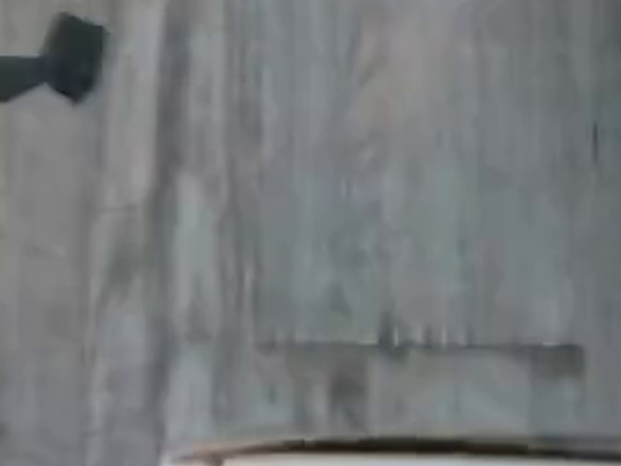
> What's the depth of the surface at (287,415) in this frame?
56.0 cm
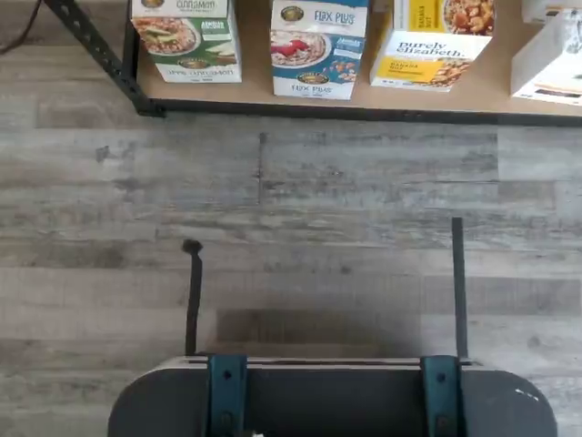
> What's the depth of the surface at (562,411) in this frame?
93.4 cm
